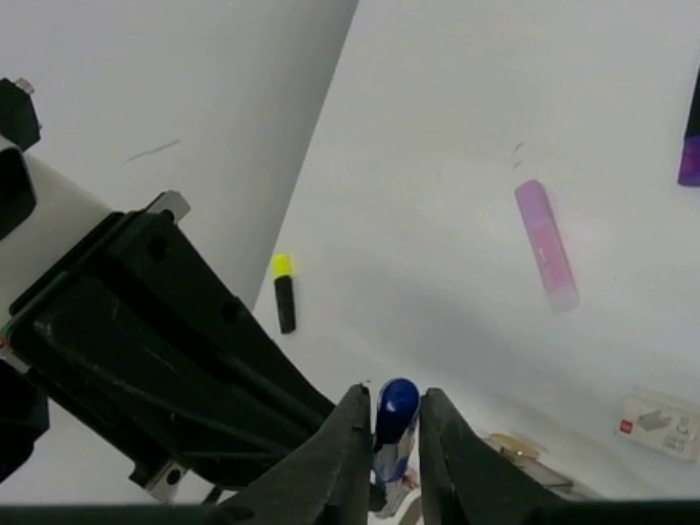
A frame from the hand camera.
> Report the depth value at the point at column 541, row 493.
The camera is 3.1 in from the point at column 541, row 493.
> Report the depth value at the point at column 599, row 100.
The camera is 19.3 in from the point at column 599, row 100.
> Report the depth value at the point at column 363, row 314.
The camera is 26.3 in from the point at column 363, row 314.
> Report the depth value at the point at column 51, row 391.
The camera is 8.5 in from the point at column 51, row 391.
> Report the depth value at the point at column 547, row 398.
The camera is 18.4 in from the point at column 547, row 398.
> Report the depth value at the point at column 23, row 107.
The camera is 7.1 in from the point at column 23, row 107.
